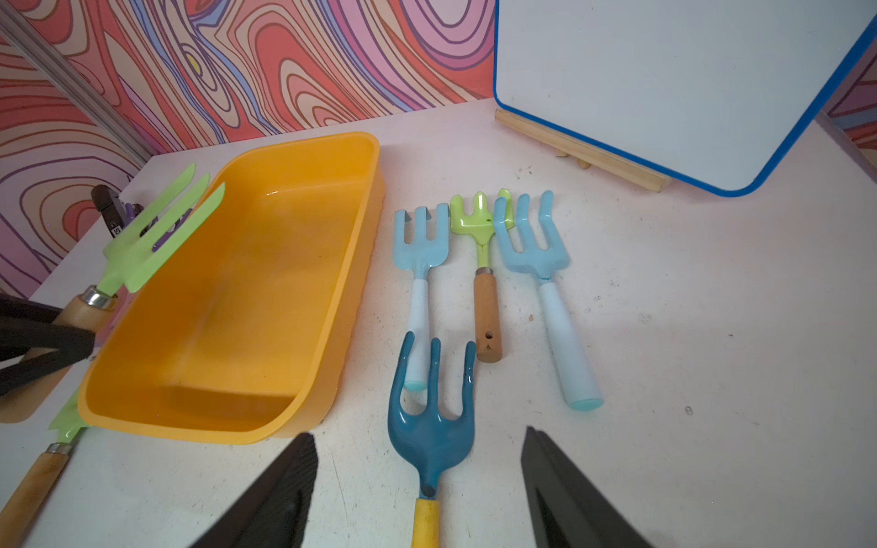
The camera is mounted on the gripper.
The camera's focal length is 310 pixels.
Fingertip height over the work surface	17.6 cm
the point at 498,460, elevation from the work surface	0.0 cm
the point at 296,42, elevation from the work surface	11.8 cm
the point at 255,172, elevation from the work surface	4.6 cm
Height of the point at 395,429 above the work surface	2.1 cm
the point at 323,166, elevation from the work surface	3.9 cm
